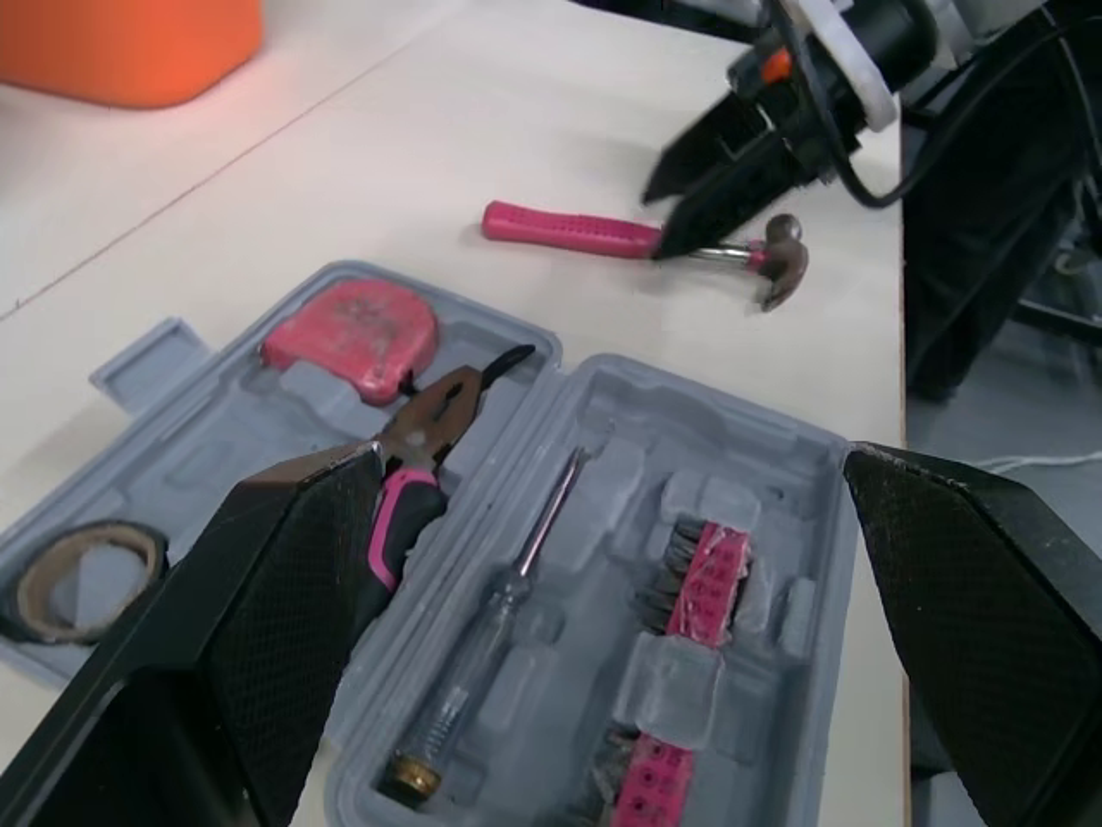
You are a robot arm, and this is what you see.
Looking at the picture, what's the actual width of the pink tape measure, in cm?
~6.2cm
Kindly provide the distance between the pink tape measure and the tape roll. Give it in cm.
~13.0cm
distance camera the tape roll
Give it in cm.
~21.1cm
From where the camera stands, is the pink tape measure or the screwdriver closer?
the screwdriver
